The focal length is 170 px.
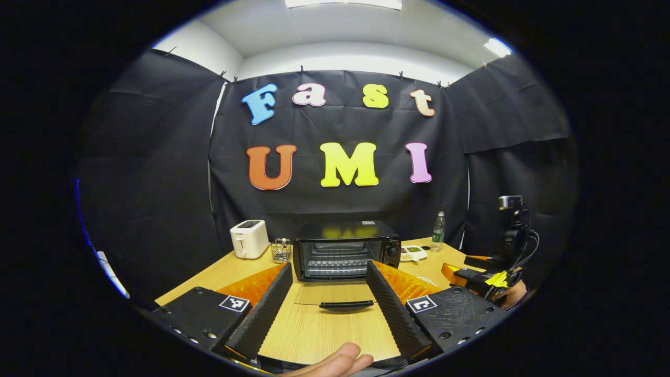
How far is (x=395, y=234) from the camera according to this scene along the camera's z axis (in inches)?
17.75

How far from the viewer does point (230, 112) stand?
0.83m

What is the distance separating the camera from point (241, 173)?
86.8 centimetres

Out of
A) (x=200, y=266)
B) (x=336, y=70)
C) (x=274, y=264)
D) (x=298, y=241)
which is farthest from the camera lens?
(x=336, y=70)

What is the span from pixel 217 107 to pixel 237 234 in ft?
3.13

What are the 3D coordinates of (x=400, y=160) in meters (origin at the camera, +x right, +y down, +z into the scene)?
(0.389, -0.214, 0.889)

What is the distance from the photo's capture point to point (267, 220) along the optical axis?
87.4cm

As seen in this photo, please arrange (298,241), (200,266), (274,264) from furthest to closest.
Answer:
(200,266) > (274,264) > (298,241)

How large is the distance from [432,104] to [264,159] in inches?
48.55

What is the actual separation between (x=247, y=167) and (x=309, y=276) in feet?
2.48

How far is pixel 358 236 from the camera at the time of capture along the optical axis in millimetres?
454

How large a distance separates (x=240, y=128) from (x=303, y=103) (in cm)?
42.9

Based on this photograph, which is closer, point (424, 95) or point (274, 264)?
point (274, 264)

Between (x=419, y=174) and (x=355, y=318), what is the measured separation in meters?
0.89

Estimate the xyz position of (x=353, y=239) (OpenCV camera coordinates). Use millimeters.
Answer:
(58, 142, 439)

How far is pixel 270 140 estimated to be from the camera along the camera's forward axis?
34.53 inches

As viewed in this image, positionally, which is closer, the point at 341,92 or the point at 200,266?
the point at 200,266

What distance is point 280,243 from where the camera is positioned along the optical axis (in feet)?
2.17

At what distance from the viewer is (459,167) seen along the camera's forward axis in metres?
0.86

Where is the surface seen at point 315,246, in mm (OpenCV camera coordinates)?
(-67, 248, 646)

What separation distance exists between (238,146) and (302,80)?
657 millimetres

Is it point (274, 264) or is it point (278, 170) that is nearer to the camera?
point (274, 264)

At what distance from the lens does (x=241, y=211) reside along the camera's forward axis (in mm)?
863
